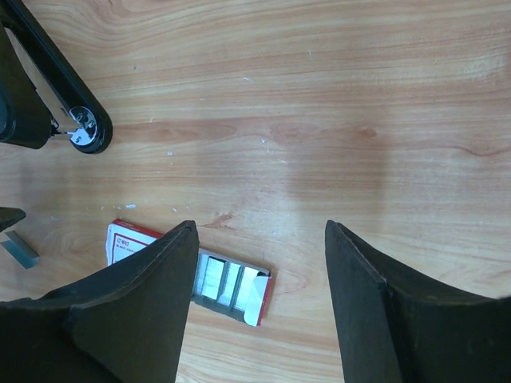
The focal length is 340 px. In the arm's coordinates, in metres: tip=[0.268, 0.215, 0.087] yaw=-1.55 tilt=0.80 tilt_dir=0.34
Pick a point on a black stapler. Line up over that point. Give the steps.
Black stapler: at (21, 124)
Going straight down, the gripper lands at: (289, 203)
Offset right in the image ≈ -0.141 m
Offset up in the image ≈ 0.051 m
Image right, in the arm's axes = (cos(yaw), sin(yaw)) = (cos(-1.55), sin(-1.55)) = (0.021, -1.000)
Image up, in the arm's axes = (-sin(yaw), cos(yaw)) = (1.000, 0.021)
Move = offset right · image right + offset up · image up = -0.141 · (0.021, -1.000) + 0.051 · (1.000, 0.021) = (0.048, 0.142) m
Target = tip + move = (0.268, 0.215) + (0.048, 0.142) = (0.316, 0.357) m
Length of the move = √(0.048² + 0.142²) = 0.150 m
Lined up before the move (within 0.02 m)? 0.150 ≥ 0.02, so no
